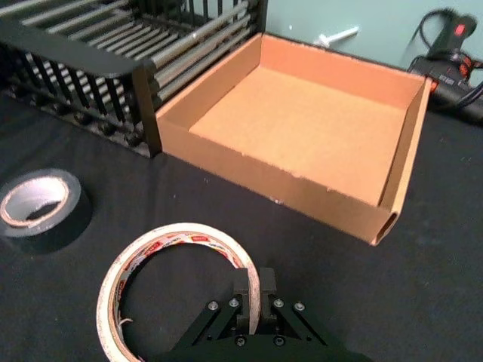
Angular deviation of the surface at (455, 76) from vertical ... 62°
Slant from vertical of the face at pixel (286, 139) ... 90°
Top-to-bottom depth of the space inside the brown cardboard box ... 4 cm
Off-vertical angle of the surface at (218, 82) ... 1°
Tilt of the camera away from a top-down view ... 42°
